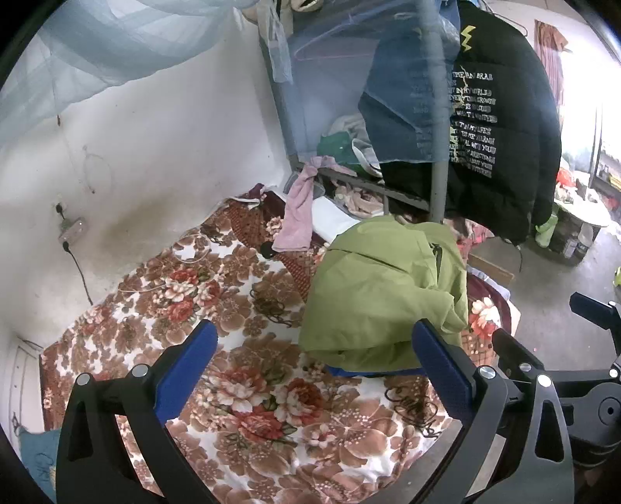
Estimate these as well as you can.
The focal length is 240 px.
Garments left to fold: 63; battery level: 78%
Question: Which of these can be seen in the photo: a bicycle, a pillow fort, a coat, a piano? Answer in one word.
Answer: Coat

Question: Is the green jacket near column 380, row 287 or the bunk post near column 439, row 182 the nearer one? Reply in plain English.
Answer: Depth-wise, of the green jacket near column 380, row 287 and the bunk post near column 439, row 182, the nearer is the green jacket.

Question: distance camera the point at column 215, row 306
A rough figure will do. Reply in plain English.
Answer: By my estimate, the point at column 215, row 306 is 831mm from the camera.

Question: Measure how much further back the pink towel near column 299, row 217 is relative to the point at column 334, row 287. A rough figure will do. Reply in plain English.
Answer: The additional distance from the camera to the pink towel near column 299, row 217, beyond the point at column 334, row 287, is 574mm.

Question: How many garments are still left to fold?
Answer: 63 garments

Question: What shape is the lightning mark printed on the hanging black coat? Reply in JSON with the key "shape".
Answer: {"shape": "zigzag"}

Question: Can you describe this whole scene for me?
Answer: This is a lived-in bedroom with a bed covered in a floral sheet, with an olive green garment bunched up on top of it. Behind it are a metal frame with clothes and sheer netting, a hanging black coat with white lettering, and a cluttered area further back. The dark arms of a gripper with blue pads reach in from the bottom of the view.

